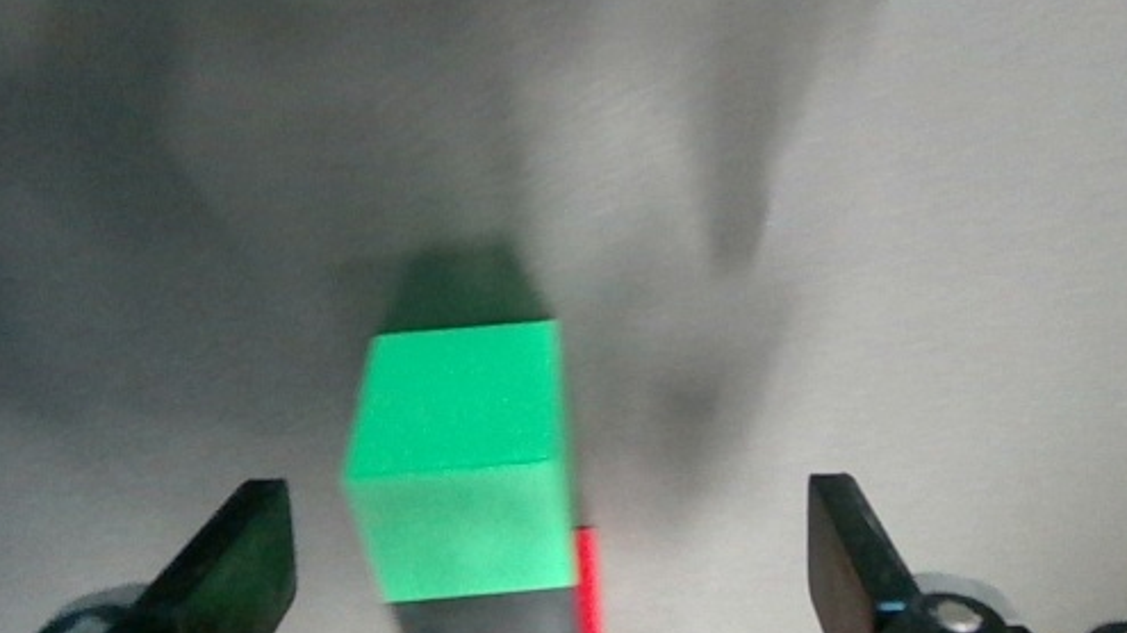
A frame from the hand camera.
What's the depth to the green cube? No need to be exact.

14 cm

What does the green cube measure across? No need to be exact.

4 cm

